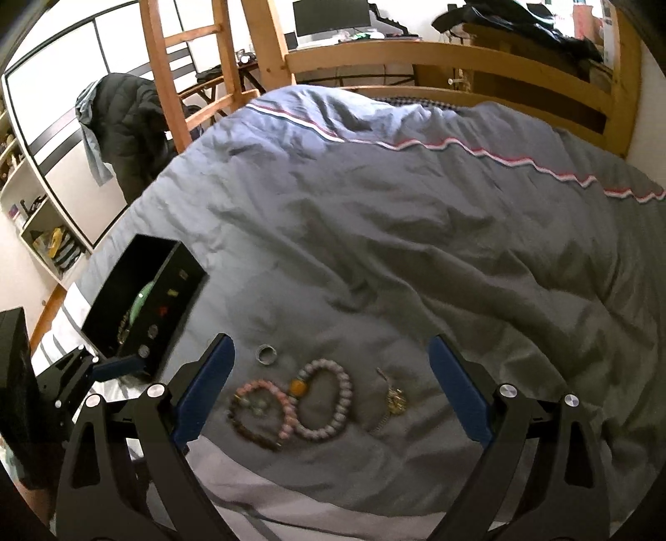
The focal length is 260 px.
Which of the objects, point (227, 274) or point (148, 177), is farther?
point (148, 177)

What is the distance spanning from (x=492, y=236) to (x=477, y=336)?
110 millimetres

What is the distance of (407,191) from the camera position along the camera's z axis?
1.015 ft

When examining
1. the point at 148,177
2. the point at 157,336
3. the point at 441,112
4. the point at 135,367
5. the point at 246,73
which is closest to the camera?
the point at 135,367

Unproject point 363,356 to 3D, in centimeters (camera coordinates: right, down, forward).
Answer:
(2.7, 7.8, 21.7)

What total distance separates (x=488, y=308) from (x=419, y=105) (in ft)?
1.553

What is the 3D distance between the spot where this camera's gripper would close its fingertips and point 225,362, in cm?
5.7

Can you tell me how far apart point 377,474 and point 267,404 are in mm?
116

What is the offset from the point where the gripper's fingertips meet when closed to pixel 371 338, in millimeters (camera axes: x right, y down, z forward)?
(34, 27, 98)

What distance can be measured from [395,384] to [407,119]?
0.470 m

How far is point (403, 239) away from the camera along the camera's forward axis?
26.6 centimetres

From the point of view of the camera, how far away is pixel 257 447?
179mm

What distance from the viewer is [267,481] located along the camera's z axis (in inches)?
6.02

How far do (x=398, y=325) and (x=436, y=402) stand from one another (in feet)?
0.269

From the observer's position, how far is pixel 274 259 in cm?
29.8

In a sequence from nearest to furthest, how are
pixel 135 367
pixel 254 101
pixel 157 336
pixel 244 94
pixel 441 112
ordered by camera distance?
pixel 135 367 → pixel 157 336 → pixel 441 112 → pixel 254 101 → pixel 244 94

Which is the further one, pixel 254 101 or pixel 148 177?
pixel 148 177

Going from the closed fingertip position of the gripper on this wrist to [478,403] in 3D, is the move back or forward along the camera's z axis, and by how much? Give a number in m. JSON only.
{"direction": "back", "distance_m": 0.063}

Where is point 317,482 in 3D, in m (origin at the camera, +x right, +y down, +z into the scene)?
(-0.013, 0.174, 0.154)

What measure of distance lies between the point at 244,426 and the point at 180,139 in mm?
711

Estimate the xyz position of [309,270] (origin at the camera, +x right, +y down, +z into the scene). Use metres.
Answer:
(-0.026, 0.002, 0.276)

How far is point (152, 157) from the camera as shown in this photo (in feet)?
3.539

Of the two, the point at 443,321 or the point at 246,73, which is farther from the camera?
the point at 246,73

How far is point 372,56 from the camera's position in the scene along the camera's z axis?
1.689 feet

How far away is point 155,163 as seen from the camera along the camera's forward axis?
111.7cm

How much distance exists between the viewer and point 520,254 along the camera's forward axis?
0.222 metres

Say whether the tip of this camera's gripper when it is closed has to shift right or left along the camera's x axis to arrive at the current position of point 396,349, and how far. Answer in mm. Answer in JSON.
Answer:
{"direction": "right", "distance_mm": 55}
